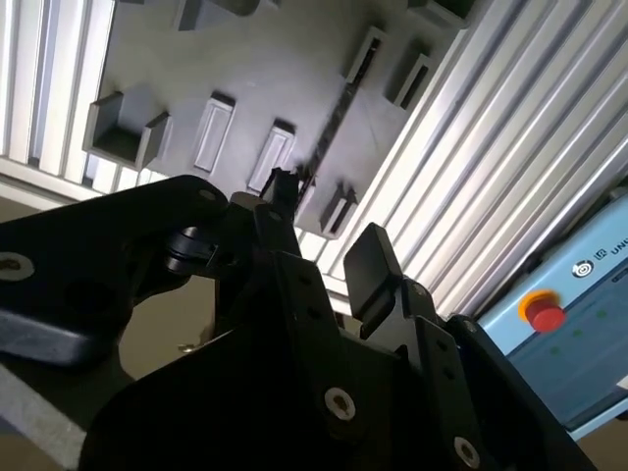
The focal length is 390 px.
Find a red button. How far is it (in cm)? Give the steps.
Location: (546, 316)
Opposite edges: (533, 326), (555, 304)
Span in the image = sqrt((555 - 533)^2 + (326 - 304)^2) = 31 px
Actual span ≈ 2.6 cm
Distance = focal length * actual span / span in the image = 390 * 2.6 / 31 = 32.7 cm
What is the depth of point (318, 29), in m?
0.253
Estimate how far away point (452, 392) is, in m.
0.077
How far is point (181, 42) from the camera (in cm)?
25.3
